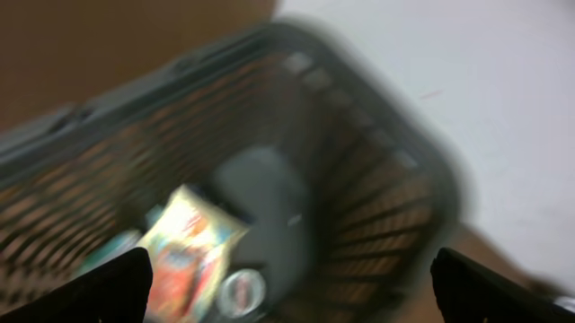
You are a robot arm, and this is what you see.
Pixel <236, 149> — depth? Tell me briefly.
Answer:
506 millimetres, roughly.
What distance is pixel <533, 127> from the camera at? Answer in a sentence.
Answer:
I'd estimate 426 millimetres.
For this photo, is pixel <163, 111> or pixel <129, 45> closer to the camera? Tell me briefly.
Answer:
Pixel <163, 111>.
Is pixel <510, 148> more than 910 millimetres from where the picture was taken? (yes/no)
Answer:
No.
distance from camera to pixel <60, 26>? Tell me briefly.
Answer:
525 millimetres, roughly.
